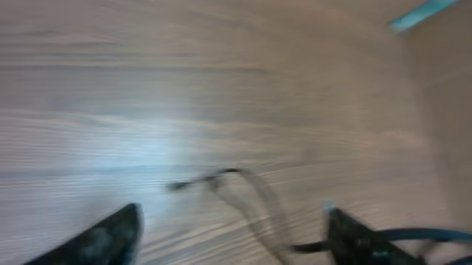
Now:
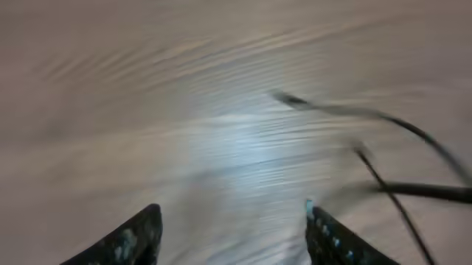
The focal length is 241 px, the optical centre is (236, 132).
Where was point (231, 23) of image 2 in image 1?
[137, 31]
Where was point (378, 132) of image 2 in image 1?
[247, 156]
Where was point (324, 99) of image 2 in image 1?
[208, 119]
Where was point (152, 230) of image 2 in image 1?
on the gripper
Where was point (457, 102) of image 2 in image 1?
[305, 143]
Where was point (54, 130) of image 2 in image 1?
out of view
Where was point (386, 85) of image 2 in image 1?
[259, 119]
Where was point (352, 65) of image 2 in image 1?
[236, 97]
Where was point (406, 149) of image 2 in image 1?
[265, 173]
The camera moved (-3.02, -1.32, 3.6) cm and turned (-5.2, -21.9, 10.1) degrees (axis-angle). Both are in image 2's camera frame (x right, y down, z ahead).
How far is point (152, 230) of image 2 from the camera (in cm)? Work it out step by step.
Match in image 1: it moves with the camera, so can't triangulate
Depth: about 8.6 cm
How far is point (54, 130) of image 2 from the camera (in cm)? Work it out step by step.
Match in image 1: out of view, so can't triangulate
Depth: about 31.7 cm
